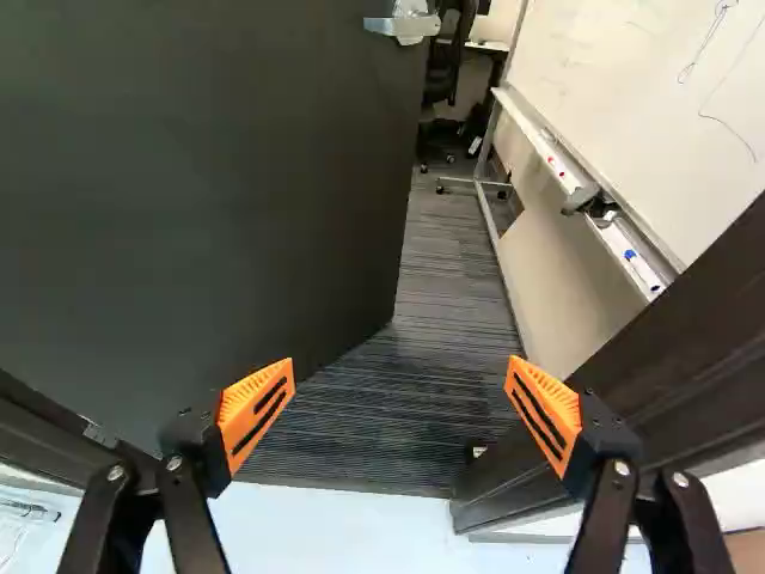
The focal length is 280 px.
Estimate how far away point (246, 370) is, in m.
0.875
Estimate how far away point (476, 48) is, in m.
2.235
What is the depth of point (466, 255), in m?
1.686
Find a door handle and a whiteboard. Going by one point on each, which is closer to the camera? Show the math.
Door handle: at (410, 23), depth ≈ 49.1 cm
Whiteboard: at (649, 86), depth ≈ 65.3 cm
Compare the depths: 49.1 < 65.3
Closer to the camera: door handle
